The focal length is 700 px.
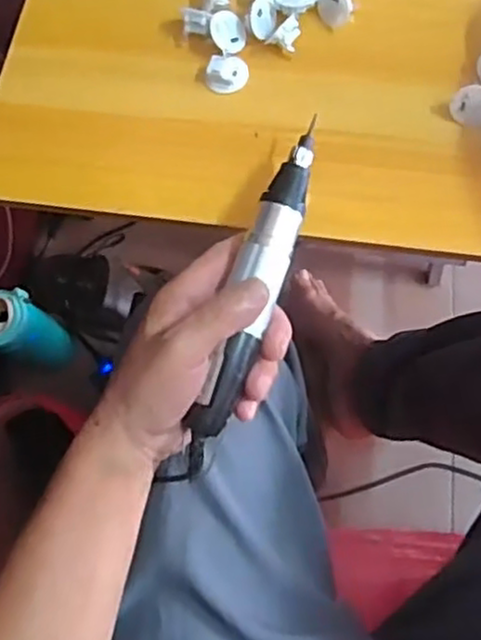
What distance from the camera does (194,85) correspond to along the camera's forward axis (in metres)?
0.51

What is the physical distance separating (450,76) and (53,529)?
0.40 m

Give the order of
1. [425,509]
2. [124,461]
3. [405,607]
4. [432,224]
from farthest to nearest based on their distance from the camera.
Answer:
[425,509]
[405,607]
[432,224]
[124,461]

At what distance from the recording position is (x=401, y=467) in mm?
887

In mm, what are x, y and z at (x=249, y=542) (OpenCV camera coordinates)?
(7, 136, 491)

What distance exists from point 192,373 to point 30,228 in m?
0.65

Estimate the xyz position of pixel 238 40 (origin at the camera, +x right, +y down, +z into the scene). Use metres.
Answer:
(-0.002, -0.213, 0.501)

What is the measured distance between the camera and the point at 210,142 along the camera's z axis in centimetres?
49.9

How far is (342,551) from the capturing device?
65.3 centimetres

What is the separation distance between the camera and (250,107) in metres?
0.50

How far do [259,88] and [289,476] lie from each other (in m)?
0.28

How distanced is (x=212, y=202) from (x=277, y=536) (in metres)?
0.23

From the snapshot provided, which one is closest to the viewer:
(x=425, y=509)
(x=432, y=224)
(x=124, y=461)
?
(x=124, y=461)

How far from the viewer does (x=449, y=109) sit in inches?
18.97

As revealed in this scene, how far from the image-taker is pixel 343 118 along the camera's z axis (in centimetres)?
49.5

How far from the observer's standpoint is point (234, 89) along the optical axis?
1.643 ft

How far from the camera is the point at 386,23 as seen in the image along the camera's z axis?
51.4 cm

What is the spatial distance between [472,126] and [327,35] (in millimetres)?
132

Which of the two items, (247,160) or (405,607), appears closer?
(247,160)

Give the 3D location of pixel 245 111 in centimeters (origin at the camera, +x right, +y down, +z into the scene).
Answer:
(0.4, -15.5, 50.0)

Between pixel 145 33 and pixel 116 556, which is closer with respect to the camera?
pixel 116 556

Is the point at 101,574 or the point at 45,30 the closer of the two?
the point at 101,574

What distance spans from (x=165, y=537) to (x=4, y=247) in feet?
1.75
